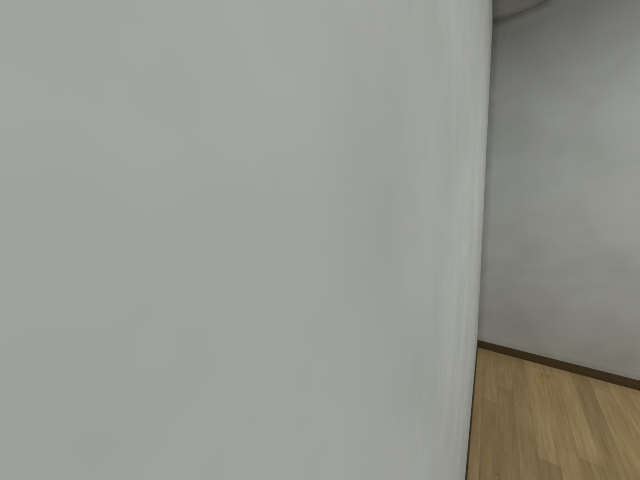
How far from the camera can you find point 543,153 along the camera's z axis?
60.50 inches

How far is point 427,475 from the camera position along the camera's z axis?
0.272 meters

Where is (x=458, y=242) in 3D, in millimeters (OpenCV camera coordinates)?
(262, 5, 431)

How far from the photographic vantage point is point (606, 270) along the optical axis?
60.17 inches

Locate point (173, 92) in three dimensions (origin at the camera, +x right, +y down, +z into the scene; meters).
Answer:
(-0.026, -0.026, 0.040)

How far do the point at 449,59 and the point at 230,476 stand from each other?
378 mm

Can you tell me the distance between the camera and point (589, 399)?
5.230 ft

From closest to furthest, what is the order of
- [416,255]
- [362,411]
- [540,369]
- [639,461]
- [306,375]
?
1. [306,375]
2. [362,411]
3. [416,255]
4. [639,461]
5. [540,369]

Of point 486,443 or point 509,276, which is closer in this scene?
point 486,443

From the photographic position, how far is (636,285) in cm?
147.1

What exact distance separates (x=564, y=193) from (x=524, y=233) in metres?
0.338

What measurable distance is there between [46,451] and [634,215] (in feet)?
7.830

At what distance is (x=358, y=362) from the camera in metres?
0.106

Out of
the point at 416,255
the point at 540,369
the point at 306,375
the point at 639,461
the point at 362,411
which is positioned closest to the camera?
the point at 306,375

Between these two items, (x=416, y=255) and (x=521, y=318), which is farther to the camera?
(x=521, y=318)

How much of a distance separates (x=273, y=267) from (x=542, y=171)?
2202 millimetres

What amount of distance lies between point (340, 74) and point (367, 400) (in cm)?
14.7

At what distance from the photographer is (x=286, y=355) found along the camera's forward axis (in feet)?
0.219

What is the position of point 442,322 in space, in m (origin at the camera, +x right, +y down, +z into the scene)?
(0.168, 0.113, 0.313)

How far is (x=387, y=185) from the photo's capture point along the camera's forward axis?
4.93 inches

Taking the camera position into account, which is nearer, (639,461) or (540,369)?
(639,461)

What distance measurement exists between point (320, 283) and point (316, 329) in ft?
0.052

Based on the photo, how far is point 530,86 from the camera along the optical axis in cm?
148.1
